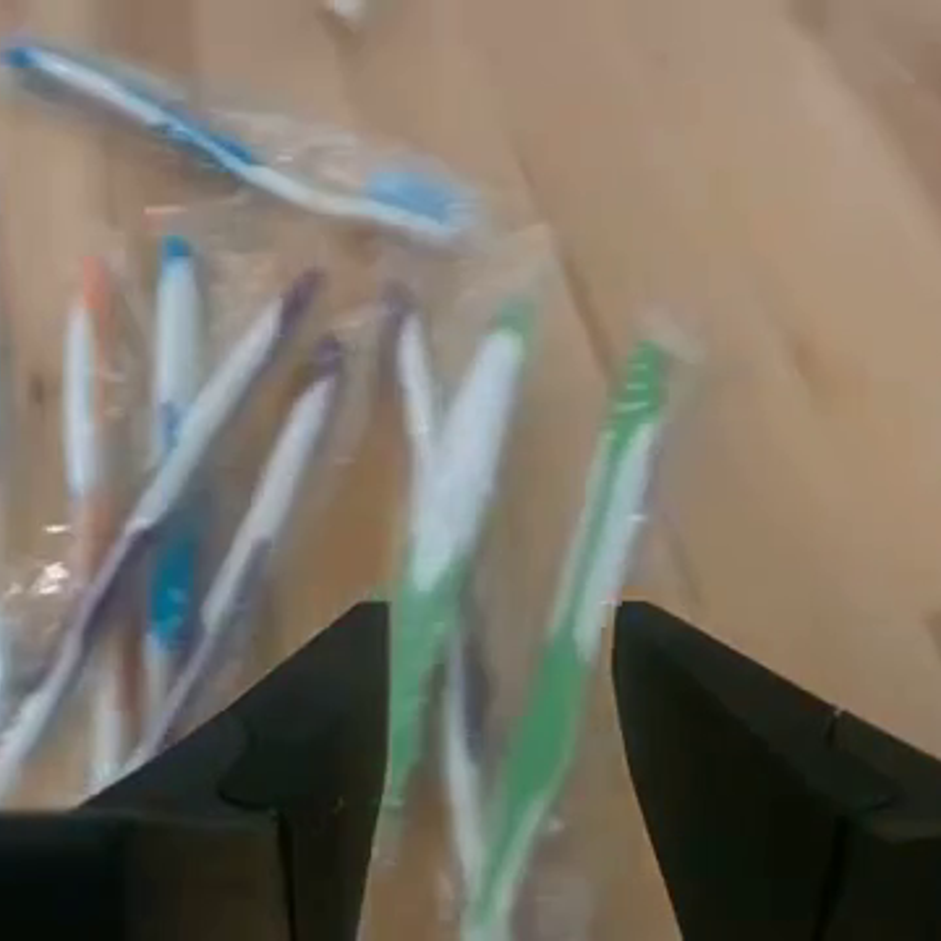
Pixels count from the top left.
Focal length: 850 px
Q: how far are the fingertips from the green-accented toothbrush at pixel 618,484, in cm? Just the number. 9.1
